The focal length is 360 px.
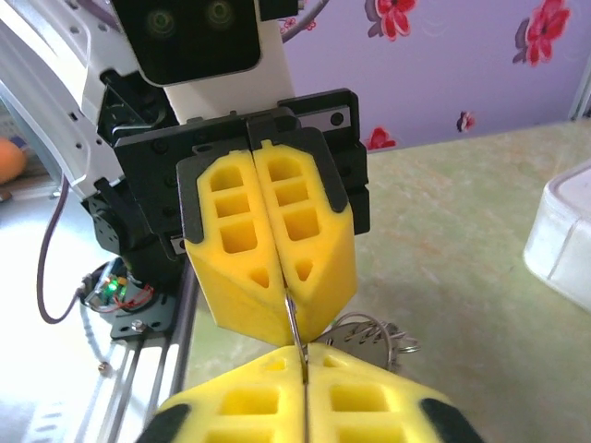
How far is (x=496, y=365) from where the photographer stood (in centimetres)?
31.7

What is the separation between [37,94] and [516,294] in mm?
499

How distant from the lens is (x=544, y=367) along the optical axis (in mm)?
310

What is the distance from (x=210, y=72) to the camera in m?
0.127

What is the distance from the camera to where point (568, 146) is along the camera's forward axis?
0.579 m

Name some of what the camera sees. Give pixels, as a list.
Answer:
- keyring (371,331)

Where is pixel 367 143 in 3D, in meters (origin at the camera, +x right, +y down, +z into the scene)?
(0.140, -0.160, 0.730)

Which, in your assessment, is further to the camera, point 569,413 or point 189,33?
point 569,413

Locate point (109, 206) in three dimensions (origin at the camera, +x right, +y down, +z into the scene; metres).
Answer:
(-0.187, -0.016, 0.355)

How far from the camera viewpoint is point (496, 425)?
28.0cm

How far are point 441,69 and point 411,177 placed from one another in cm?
24.2

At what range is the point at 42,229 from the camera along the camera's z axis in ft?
1.933

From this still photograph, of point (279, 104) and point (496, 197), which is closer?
point (279, 104)

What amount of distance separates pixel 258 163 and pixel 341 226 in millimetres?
37

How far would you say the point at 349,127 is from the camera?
0.527ft

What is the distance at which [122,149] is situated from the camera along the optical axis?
13.6cm

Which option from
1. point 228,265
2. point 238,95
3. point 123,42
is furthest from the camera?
point 123,42
